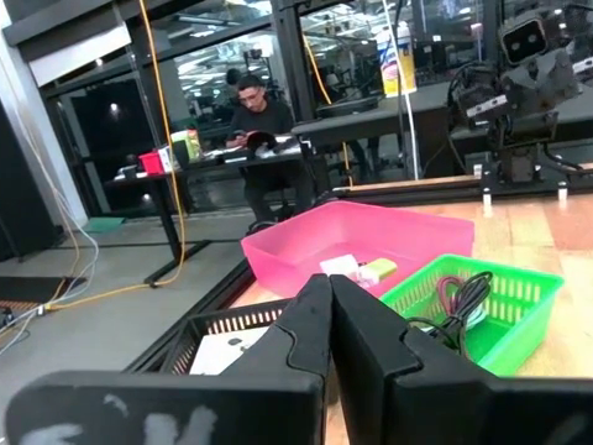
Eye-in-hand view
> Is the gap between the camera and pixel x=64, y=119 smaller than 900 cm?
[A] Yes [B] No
A
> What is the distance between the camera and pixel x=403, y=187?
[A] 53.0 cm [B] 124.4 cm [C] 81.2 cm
C
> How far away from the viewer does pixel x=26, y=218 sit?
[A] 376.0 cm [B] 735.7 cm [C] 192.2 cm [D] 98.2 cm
A
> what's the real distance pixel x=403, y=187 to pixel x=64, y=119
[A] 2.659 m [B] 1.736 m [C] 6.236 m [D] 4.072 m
D
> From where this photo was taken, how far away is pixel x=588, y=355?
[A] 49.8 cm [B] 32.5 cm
B
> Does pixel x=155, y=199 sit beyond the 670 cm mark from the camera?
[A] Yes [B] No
B
